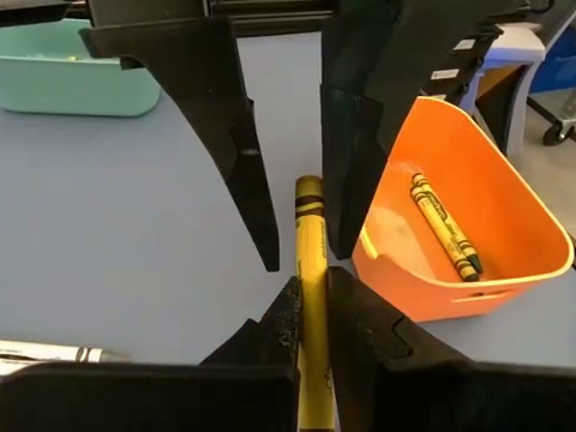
* **the spot at pixel column 48, row 297 distance from viewpoint:** 0.213 m
* **the spot at pixel column 265, row 293 distance from viewpoint:** 0.235 m
* **the yellow crayon at column 307, row 228 distance from viewpoint:** 0.108 m
